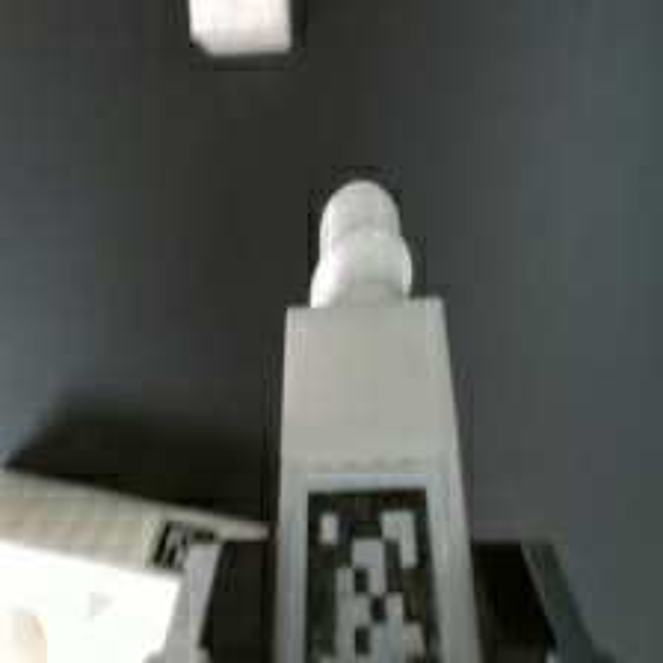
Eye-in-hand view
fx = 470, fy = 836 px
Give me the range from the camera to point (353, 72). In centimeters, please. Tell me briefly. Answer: The distance from the camera to point (353, 72) is 18.2 centimeters.
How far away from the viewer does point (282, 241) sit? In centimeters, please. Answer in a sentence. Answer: In this image, the depth of point (282, 241) is roughly 18.9 centimeters.
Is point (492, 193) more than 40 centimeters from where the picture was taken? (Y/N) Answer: N
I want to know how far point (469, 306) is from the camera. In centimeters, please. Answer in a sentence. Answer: The estimated depth of point (469, 306) from the camera is 19.6 centimeters.
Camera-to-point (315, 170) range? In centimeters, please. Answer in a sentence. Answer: Relative to the camera, point (315, 170) sits at a depth of 18.6 centimeters.
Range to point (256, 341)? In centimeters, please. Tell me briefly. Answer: The camera's distance to point (256, 341) comes out to 19.3 centimeters.
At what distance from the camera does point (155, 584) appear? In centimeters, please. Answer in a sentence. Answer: From the viewpoint of this photo, point (155, 584) is 17.1 centimeters away.
